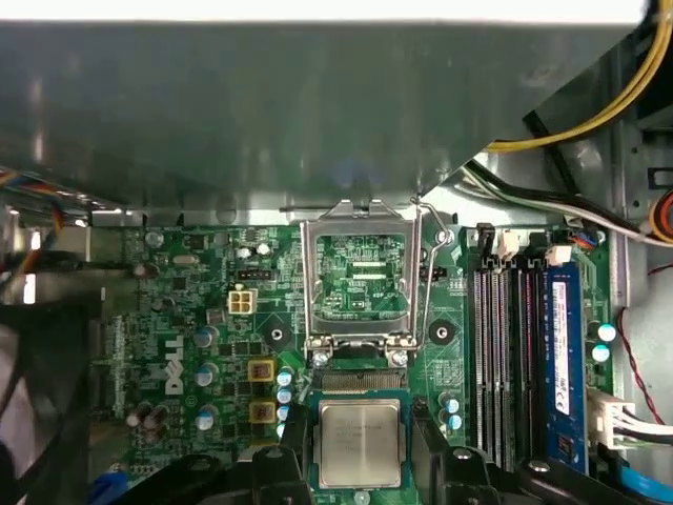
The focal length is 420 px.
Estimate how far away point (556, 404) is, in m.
0.173
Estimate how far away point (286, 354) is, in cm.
18.8
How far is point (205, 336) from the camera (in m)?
0.179
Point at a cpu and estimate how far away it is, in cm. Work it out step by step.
Pixel: (359, 447)
Opposite edges: (319, 443), (402, 443)
Apparent size = 402 - 319 = 83 px
Actual size ~ 2.9 cm
Distance from the camera = focal length * actual size / apparent size = 420 * 2.9 / 83 = 14.7 cm
